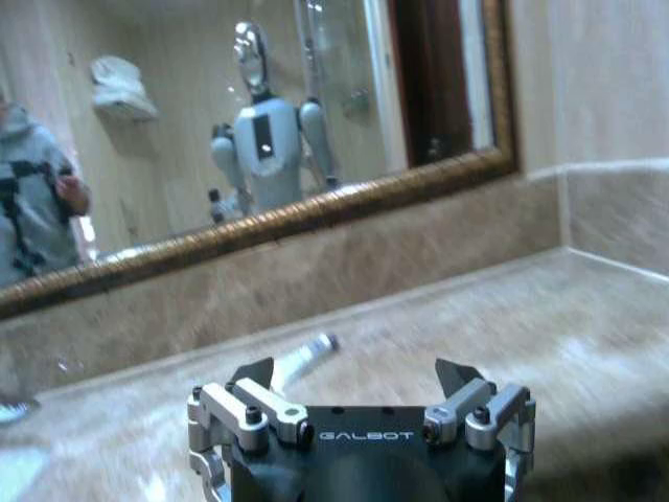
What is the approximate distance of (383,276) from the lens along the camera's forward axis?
26.76 inches

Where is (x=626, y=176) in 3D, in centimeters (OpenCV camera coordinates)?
(44.1, -9.5, 52.0)

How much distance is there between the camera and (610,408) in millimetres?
318

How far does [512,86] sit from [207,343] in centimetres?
70.3

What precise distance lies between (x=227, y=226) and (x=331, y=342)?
267mm

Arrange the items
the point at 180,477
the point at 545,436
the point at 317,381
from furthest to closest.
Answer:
the point at 317,381
the point at 180,477
the point at 545,436

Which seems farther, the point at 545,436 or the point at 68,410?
the point at 68,410

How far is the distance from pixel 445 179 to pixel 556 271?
22.9 centimetres

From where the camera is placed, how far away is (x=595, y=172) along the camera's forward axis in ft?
1.907

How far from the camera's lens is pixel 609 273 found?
0.544 metres

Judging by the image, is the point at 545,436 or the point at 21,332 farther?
the point at 21,332

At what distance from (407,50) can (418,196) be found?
1.278 meters

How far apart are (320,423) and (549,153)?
718 mm

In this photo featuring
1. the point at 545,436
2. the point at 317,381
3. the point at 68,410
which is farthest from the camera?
the point at 68,410

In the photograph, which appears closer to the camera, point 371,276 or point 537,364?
point 537,364

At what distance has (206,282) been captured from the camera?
671mm

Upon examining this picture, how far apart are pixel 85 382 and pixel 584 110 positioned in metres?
1.026

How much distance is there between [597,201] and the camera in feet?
1.919

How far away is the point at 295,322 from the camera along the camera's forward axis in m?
0.687

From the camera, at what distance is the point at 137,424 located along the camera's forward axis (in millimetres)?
500

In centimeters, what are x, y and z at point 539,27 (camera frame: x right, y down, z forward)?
(38.3, -32.9, 64.4)

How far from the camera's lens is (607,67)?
20.96 inches

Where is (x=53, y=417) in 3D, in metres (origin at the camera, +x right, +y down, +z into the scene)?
(-0.497, 0.208, 0.591)
